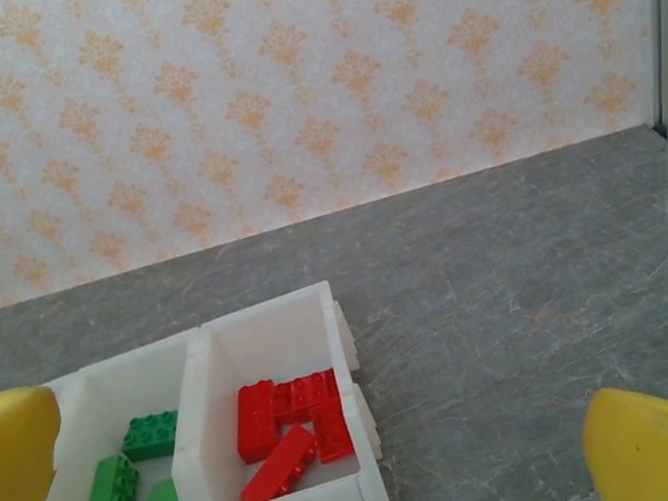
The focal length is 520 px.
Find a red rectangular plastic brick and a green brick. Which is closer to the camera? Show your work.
Red rectangular plastic brick: at (282, 469), depth ≈ 36.8 cm
Green brick: at (148, 438), depth ≈ 44.8 cm
Depths: 36.8 < 44.8
Closer to the camera: red rectangular plastic brick
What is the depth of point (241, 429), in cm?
41.9
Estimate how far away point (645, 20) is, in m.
0.59
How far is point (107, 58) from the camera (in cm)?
63.1
